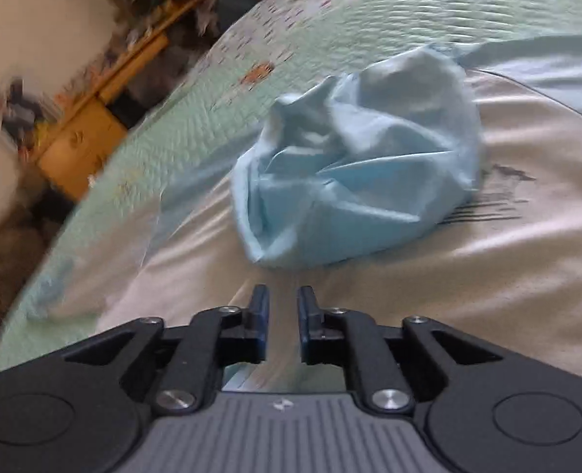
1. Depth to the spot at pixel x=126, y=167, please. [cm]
69.5 cm
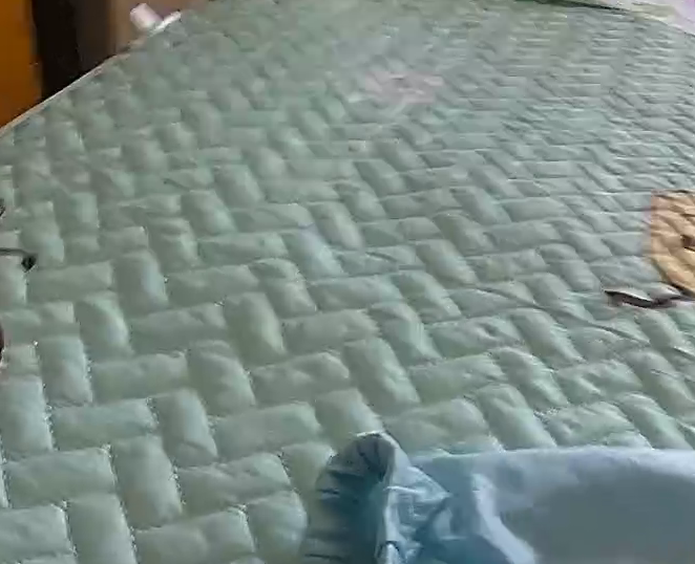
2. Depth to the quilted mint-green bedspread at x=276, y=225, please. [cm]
30.9 cm
